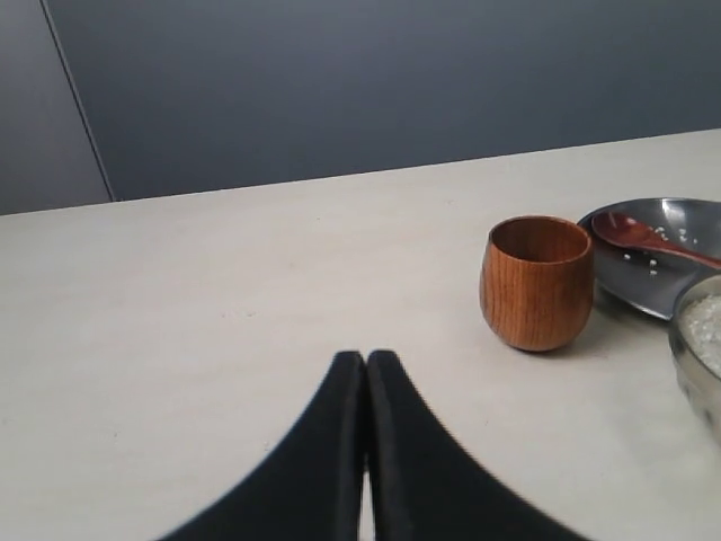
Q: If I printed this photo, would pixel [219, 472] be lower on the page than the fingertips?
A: yes
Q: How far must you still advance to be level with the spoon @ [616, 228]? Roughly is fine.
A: 36 cm
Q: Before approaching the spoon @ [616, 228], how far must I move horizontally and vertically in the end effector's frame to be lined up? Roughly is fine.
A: right by 22 cm, down by 9 cm
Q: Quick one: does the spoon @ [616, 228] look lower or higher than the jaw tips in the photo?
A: higher
